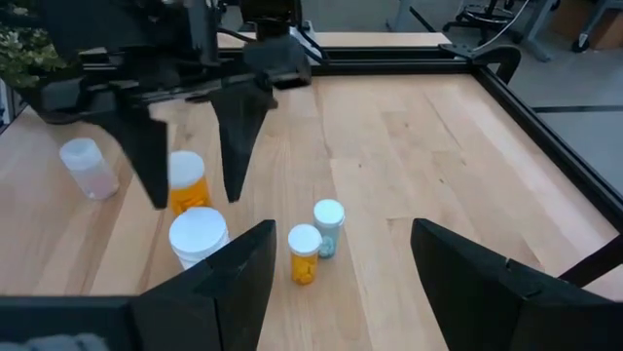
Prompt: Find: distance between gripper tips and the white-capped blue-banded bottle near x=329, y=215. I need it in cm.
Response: 15 cm

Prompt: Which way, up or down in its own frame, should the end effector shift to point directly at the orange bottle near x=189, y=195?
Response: down

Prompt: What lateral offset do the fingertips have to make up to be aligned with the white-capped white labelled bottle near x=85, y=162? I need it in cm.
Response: left 23 cm

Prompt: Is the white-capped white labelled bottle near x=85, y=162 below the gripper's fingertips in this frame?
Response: nope

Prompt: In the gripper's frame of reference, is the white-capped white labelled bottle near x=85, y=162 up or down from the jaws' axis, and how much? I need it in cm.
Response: down 4 cm

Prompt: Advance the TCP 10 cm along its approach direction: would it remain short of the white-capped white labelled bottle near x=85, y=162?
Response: yep

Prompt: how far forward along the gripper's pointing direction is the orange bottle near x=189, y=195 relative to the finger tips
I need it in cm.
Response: 17 cm

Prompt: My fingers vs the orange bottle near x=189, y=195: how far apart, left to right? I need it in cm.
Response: left 12 cm

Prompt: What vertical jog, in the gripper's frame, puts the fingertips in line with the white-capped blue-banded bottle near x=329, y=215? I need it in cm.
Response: down 7 cm

